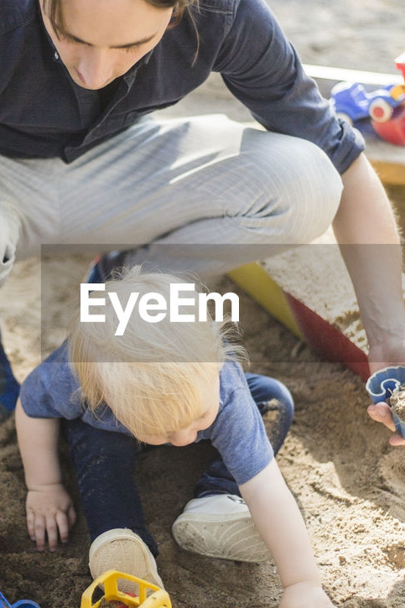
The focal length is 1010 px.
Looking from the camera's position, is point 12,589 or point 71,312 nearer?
point 12,589

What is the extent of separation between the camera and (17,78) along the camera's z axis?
5.58 feet

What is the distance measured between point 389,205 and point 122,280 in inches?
25.4

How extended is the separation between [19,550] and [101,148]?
0.79 meters

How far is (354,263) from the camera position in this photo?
199 centimetres

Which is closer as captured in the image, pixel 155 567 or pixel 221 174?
pixel 155 567

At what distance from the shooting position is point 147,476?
198cm

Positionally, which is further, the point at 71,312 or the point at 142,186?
the point at 71,312

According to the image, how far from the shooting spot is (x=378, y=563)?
176cm

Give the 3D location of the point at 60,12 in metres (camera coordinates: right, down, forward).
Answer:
(-0.20, -0.41, 1.41)

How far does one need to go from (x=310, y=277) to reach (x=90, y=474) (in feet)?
2.39

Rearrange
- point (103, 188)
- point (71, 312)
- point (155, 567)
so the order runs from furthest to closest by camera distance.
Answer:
point (71, 312) > point (103, 188) > point (155, 567)

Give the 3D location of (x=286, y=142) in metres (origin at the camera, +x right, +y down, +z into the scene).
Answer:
(0.16, -0.32, 2.00)

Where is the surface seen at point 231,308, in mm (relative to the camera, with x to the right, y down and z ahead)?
(69, 10, 2388)

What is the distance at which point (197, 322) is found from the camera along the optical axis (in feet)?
5.34

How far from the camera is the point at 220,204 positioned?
6.69 feet

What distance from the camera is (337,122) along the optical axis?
204 cm

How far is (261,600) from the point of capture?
172 centimetres

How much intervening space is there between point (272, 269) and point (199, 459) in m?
0.50

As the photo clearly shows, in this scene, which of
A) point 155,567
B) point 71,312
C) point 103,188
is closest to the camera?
point 155,567

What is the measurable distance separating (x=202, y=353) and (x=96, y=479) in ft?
1.18

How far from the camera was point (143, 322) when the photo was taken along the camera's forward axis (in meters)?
1.57

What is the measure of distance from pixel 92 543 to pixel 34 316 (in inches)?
33.3
